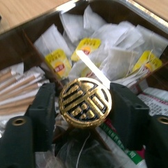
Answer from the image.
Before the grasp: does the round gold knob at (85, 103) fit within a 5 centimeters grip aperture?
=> Yes.
